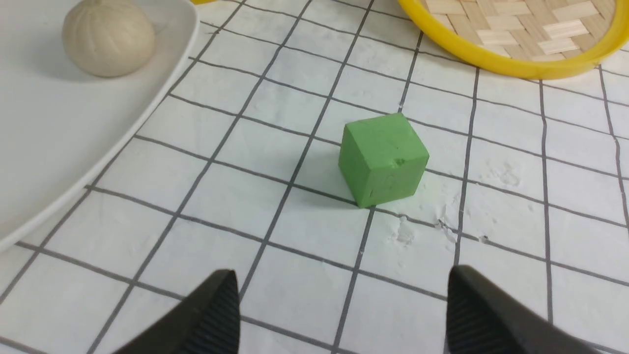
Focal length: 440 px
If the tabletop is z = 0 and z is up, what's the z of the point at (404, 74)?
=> approximately 0.0 centimeters
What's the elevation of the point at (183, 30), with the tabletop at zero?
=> approximately 1.9 centimeters
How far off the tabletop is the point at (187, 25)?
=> approximately 2.2 centimeters
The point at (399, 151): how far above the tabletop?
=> approximately 3.5 centimeters
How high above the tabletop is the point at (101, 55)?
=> approximately 2.6 centimeters
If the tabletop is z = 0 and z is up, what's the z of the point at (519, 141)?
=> approximately 0.0 centimeters
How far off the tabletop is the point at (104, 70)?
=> approximately 1.7 centimeters
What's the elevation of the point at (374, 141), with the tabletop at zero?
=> approximately 3.5 centimeters
